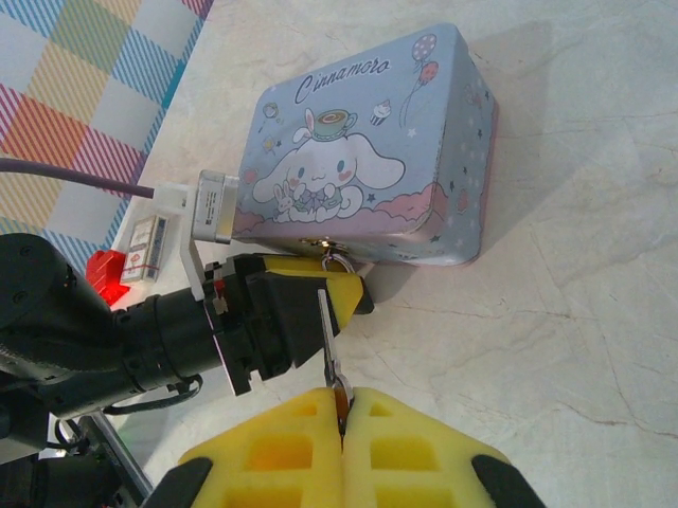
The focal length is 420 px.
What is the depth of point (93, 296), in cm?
21.8
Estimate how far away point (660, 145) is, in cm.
21.8
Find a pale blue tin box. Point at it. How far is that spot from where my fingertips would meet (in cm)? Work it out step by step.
Where the fingertips would meet: pixel (340, 412), depth ≈ 9.3 cm
Pale blue tin box: pixel (368, 156), depth ≈ 24.4 cm
Forward = object depth − fingertip depth = 24.4 − 9.3 = 15.1 cm
Right of the fingertips ≈ 1.9 cm
Down from the fingertips ≈ -9.4 cm
Total distance = √(forward² + right² + down²) = √(15.1² + 1.9² + (-9.4)²) = 17.9 cm
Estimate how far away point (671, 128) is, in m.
0.217
